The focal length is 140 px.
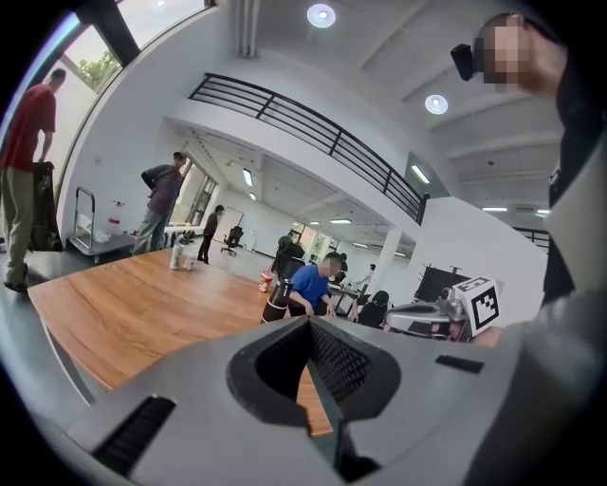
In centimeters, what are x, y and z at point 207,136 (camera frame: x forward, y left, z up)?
(241.6, 228.2, 248.4)

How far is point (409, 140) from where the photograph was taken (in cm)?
293.1

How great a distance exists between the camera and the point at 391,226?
3.125m

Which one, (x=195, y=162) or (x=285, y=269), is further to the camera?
(x=195, y=162)

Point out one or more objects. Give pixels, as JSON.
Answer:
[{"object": "tabletop", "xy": [142, 305]}]

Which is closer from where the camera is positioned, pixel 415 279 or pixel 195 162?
pixel 415 279

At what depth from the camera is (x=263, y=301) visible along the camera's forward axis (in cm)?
82.1

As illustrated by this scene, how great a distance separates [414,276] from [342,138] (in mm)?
3574

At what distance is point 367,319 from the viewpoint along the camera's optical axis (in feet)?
5.881

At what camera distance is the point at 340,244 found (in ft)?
19.402

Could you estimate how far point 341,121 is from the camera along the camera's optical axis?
2547mm

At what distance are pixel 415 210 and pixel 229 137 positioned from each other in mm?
4773

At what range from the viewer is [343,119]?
2553 millimetres

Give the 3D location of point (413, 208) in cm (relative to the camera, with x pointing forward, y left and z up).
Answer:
(346.7, -307.4, 102.8)

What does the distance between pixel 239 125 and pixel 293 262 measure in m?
2.359

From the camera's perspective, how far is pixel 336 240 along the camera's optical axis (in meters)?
5.897

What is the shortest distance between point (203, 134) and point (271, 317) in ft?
13.106

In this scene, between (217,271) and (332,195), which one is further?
(332,195)
